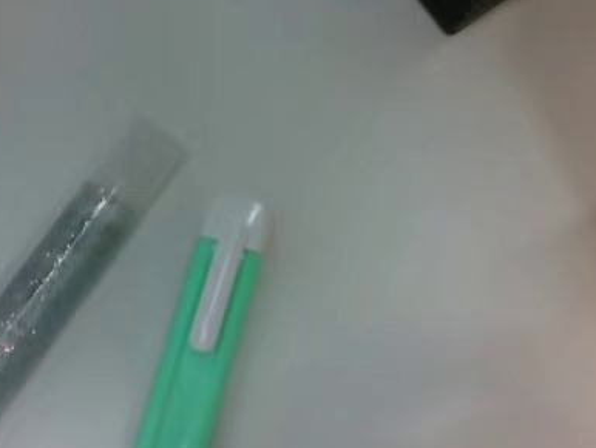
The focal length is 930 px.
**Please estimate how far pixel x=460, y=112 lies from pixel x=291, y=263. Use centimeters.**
5.8

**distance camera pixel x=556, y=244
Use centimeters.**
23.1

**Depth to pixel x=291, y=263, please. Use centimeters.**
22.3

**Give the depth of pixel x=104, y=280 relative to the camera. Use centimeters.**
21.6

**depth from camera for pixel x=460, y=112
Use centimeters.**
23.7

